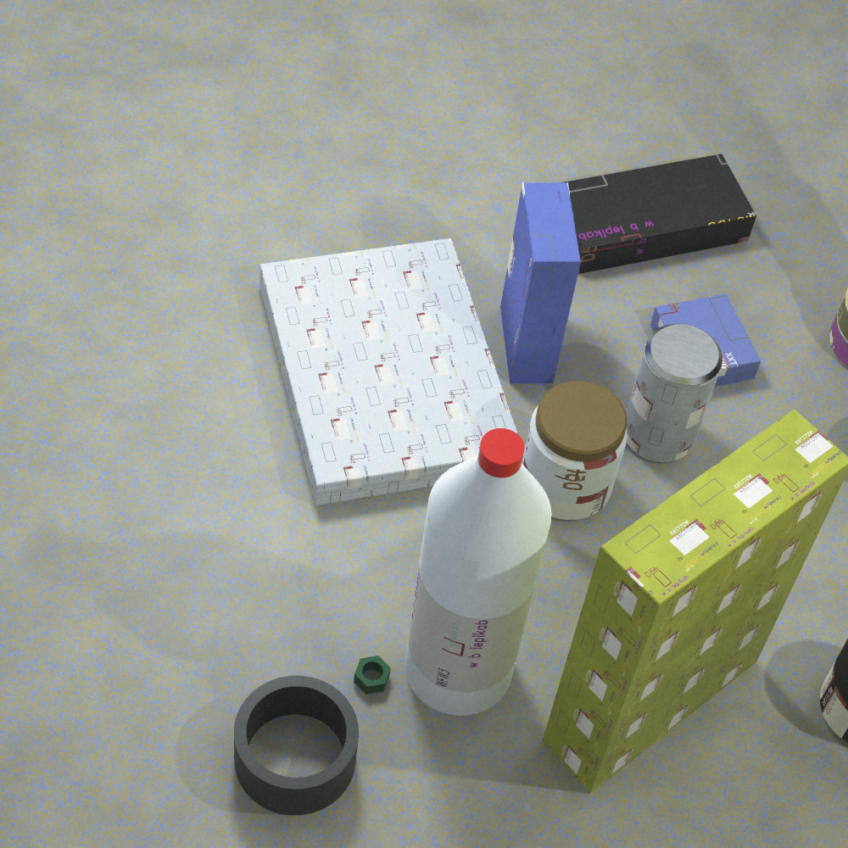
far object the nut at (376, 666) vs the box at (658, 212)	The box.
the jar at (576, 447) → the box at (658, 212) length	0.35 metres.
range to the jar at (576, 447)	1.46 metres.
